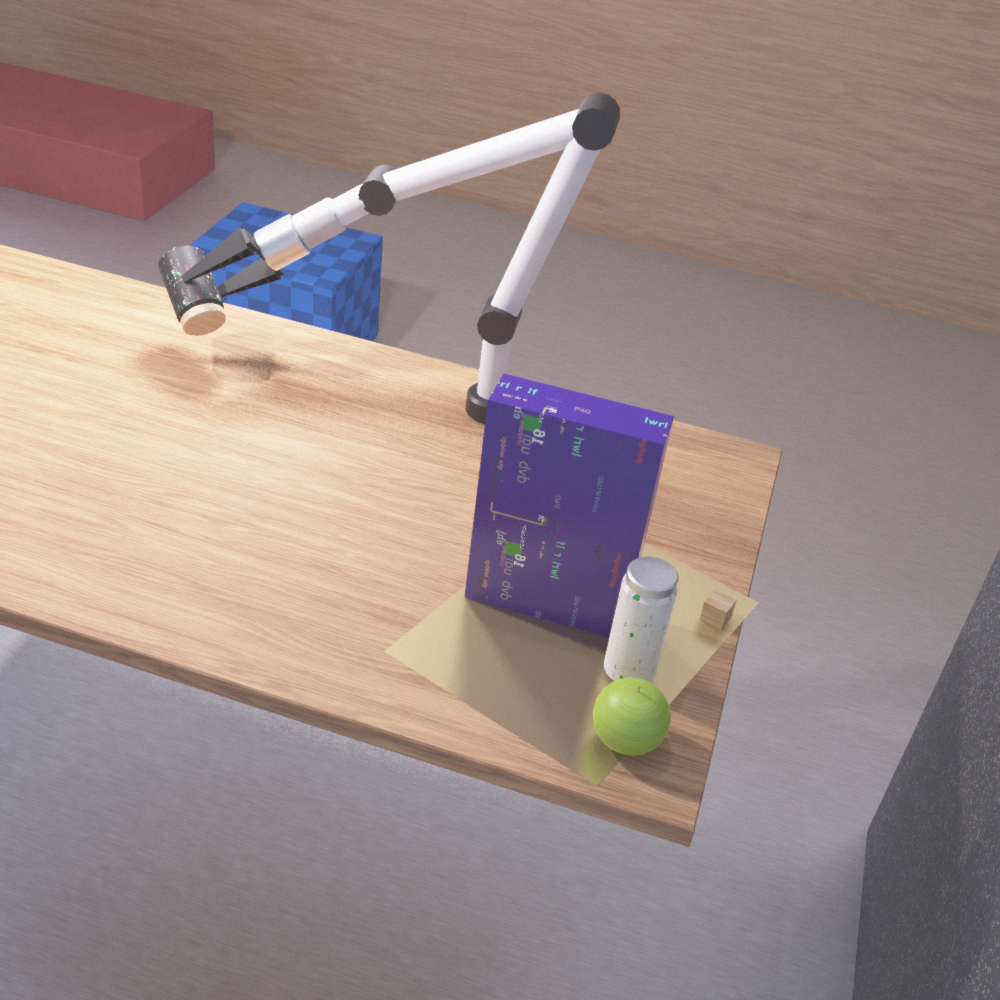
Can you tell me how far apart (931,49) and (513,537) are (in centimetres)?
262.2

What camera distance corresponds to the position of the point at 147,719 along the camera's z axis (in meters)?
2.220

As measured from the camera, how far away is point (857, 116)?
3.521 meters

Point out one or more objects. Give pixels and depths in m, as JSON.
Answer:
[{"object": "box", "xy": [562, 501], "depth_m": 1.339}]

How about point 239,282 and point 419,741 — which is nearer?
point 419,741

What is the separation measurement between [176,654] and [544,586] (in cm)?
41.9

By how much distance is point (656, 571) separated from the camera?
1.305 m

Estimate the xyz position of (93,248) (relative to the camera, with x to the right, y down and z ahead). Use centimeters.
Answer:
(-118.6, -73.4, 356.9)

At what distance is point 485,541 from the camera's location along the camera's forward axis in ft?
4.605

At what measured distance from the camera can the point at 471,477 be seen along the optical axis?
65.07 inches

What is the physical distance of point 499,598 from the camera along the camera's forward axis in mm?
1449

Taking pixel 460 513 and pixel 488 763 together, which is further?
pixel 460 513

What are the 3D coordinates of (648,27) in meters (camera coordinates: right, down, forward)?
(0.434, -1.382, 3.579)

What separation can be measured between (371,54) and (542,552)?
2968 millimetres

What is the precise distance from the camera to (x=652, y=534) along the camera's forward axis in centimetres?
159.7

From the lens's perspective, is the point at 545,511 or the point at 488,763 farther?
the point at 545,511

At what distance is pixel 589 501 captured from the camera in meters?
1.328

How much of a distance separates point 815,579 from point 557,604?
145.2 centimetres
